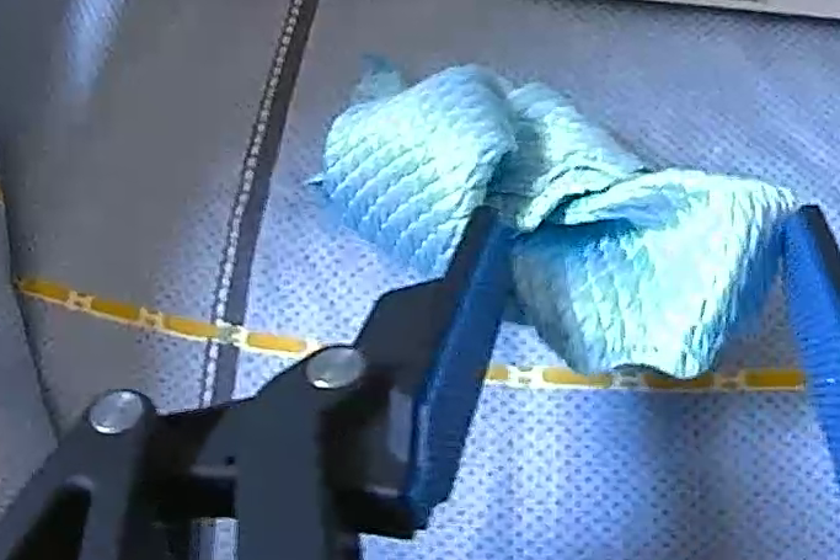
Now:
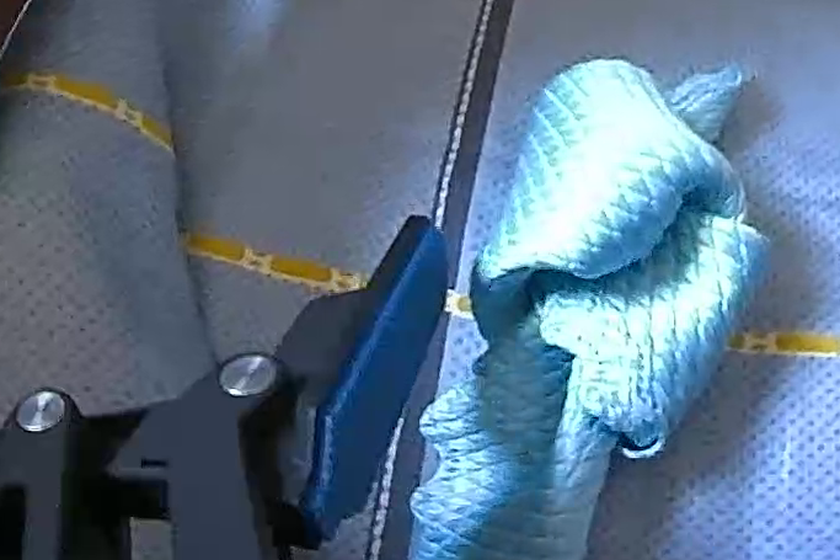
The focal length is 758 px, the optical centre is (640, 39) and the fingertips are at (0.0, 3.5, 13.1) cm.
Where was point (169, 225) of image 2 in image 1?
[1, 273]
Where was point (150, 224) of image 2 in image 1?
out of view
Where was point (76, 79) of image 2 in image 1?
out of view
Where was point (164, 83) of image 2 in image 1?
out of view
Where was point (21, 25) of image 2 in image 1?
out of view
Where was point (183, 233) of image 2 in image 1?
[16, 279]
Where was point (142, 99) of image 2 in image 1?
out of view
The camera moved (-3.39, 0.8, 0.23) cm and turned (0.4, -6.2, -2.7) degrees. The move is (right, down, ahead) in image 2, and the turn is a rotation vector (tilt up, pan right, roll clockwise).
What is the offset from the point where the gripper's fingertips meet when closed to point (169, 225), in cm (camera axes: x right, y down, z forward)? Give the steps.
In image 1: (1, 273)
Lens distortion: too large to triangulate
Depth by eye: about 12.6 cm
Right of the camera: about -9.3 cm
Down from the camera: about 3.7 cm
From the fingertips = (right, down, depth) - fingertips = (-9.3, 3.7, 12.6) - (0.0, 3.5, 13.1) = (-9.3, 0.2, -0.5) cm
Between the fingers? no
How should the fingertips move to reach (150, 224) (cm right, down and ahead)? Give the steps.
In image 1: out of view, so can't triangulate
Depth by eye: about 11.9 cm
Right of the camera: about -9.3 cm
Down from the camera: about 3.5 cm
From the fingertips = (right, down, depth) - fingertips = (-9.3, 3.5, 11.9) - (0.0, 3.5, 13.1) = (-9.3, 0.0, -1.2) cm
Between the fingers? no
